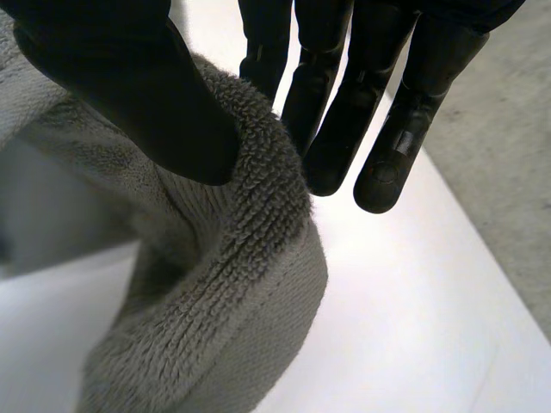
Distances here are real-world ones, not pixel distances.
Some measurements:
Please determine how far apart point 523,101 and point 346,219 are. A rough figure will do. 15 inches
Please determine how far apart point 388,179 and point 529,151 are. A rough figure will do. 21 inches
Please determine how far apart point 380,220 and point 513,264 are. A rough figure will do. 13 inches
So which is further, point 346,219 or point 513,264? point 513,264
Say the depth of point 523,101. A rough figure will do. 20 inches
What's the distance to point 467,218 from the camera position? A rough figure will do. 23 inches
At what distance from the camera does point 388,179 appear? A rough figure will do. 4 inches
Depth estimate for point 529,151, please. A rough figure will do. 20 inches
